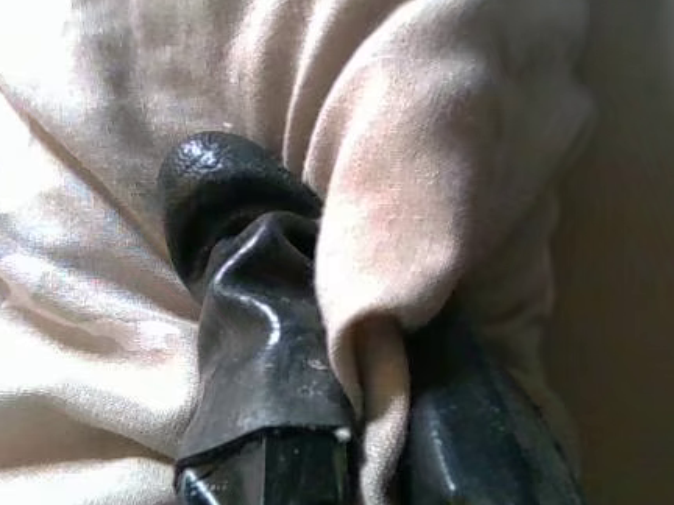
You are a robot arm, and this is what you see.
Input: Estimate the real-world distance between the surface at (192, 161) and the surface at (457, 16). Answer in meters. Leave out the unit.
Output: 0.039
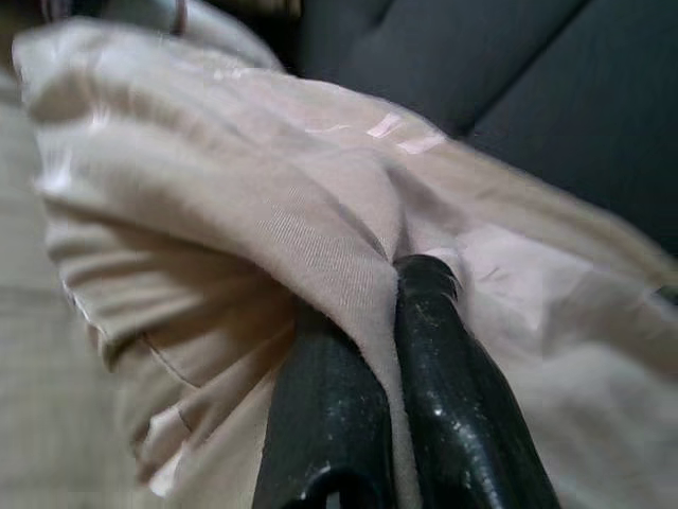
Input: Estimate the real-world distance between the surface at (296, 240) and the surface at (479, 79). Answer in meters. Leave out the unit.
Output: 0.498
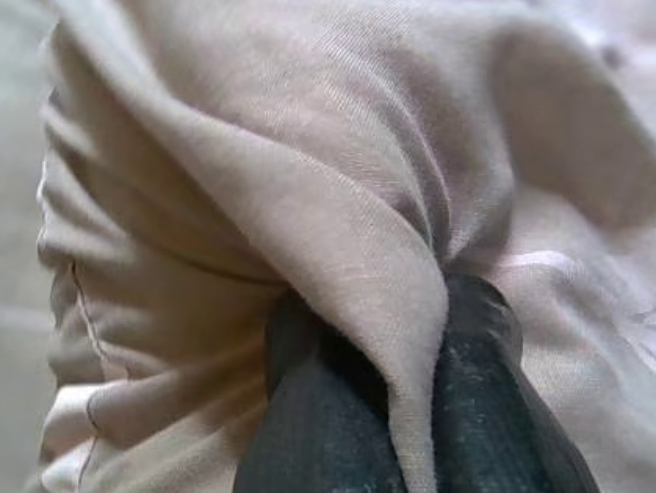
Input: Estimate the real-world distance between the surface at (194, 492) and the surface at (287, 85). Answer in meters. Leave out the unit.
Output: 0.063
